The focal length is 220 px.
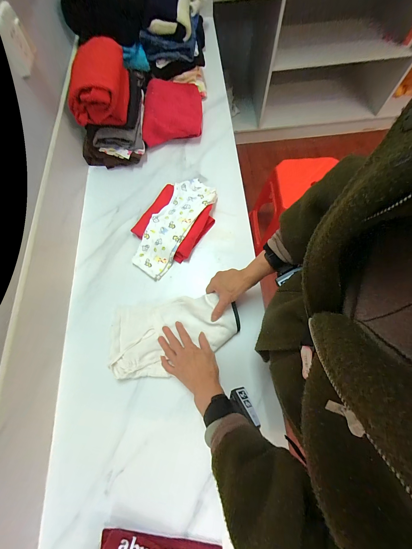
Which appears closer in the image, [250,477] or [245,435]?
[250,477]

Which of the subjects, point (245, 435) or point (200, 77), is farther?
point (200, 77)

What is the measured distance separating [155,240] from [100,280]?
169 mm

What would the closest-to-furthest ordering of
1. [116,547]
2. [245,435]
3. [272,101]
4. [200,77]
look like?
[245,435]
[116,547]
[200,77]
[272,101]

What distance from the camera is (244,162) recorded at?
5.058 ft

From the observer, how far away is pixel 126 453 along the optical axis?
442 millimetres

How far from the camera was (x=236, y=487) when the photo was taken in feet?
0.84

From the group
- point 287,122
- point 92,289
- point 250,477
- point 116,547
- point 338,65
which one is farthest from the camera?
point 287,122

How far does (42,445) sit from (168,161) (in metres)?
0.78

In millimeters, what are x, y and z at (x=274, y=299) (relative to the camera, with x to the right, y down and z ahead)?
(111, 40, 357)

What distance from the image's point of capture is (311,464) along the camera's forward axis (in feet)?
0.53

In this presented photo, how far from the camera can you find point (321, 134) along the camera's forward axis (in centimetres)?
156.9

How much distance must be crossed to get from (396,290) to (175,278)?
0.46 meters

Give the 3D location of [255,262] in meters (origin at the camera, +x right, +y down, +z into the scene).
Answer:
(0.096, -0.023, 0.424)

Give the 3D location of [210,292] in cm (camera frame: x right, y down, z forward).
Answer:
(1.0, 4.2, 50.7)

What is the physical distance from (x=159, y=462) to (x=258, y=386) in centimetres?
24.5

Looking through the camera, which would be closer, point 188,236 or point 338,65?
point 188,236

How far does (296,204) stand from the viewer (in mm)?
383

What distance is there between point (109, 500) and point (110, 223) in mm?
618

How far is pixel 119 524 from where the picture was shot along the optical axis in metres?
0.40

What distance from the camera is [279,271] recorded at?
1.359ft

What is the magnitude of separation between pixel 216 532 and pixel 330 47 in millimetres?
1921

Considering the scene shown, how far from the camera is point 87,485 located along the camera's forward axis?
427mm
